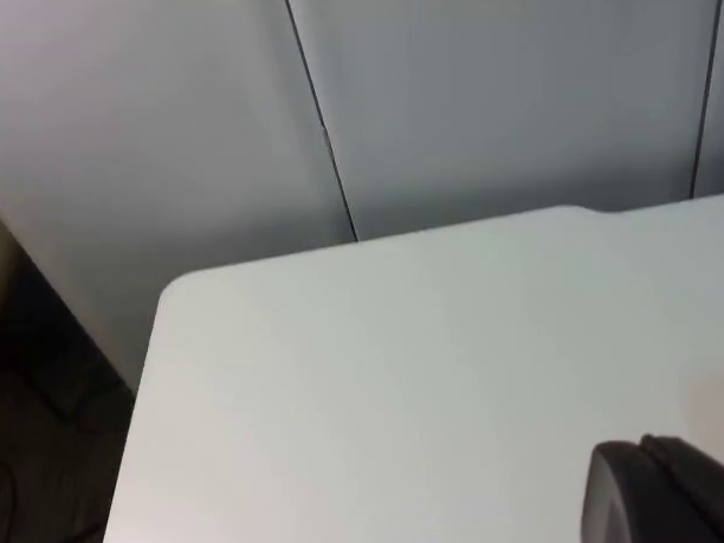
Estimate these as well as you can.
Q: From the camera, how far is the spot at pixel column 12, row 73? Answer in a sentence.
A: The camera is separated from the spot at pixel column 12, row 73 by 0.728m.
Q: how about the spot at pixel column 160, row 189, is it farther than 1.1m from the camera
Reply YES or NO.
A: NO
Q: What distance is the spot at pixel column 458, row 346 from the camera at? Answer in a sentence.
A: From the viewpoint of this photo, the spot at pixel column 458, row 346 is 0.677m away.
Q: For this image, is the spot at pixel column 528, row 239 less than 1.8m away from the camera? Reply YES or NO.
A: YES
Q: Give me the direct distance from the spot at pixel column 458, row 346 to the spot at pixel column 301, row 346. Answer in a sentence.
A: The spot at pixel column 458, row 346 and the spot at pixel column 301, row 346 are 0.156m apart.
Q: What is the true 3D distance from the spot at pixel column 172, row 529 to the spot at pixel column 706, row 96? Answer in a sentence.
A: In the real scene, the spot at pixel column 172, row 529 and the spot at pixel column 706, row 96 are separated by 0.706m, point to point.
